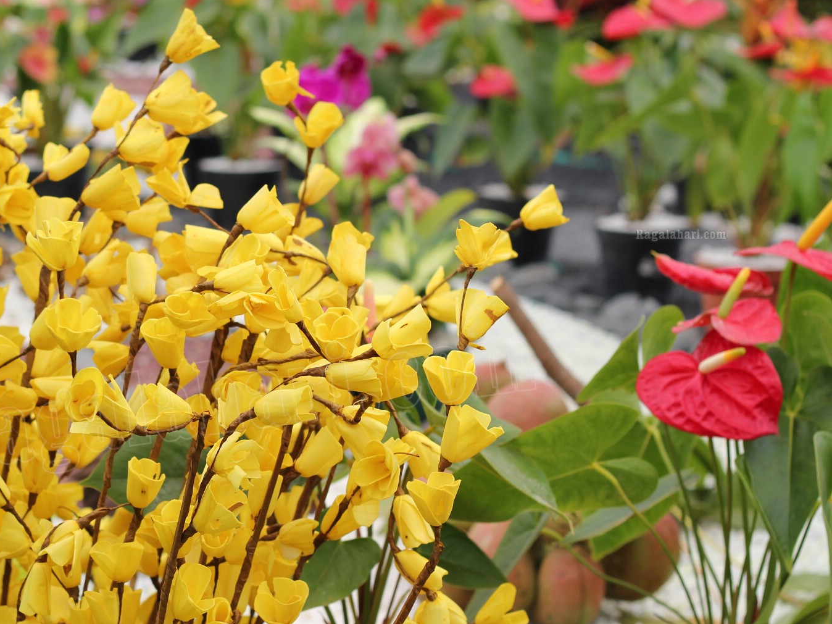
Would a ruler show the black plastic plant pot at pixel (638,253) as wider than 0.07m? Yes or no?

Yes.

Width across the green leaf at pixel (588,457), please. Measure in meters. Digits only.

0.093

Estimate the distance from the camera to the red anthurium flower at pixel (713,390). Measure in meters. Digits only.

1.027

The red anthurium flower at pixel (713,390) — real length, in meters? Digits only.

0.092

